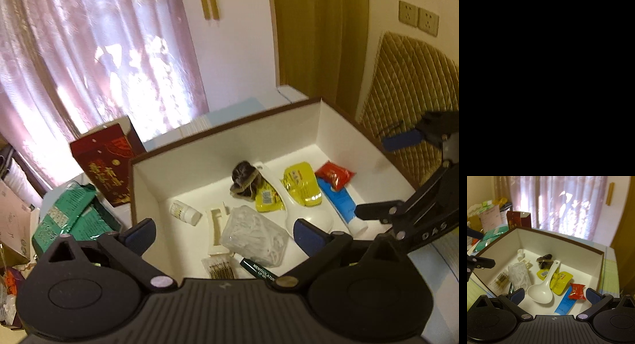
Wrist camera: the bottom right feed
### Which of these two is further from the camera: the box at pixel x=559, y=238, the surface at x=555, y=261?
Probably the surface at x=555, y=261.

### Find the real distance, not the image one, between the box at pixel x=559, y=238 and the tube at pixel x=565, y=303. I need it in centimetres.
approx 19.8 centimetres

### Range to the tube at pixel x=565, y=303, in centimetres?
About 23.7 centimetres from the camera.

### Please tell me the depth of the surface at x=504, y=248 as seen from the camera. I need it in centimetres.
Looks like 33.4 centimetres.

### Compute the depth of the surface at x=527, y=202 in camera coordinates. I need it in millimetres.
Its depth is about 1245 millimetres.

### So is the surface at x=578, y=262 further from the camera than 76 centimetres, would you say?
Nope

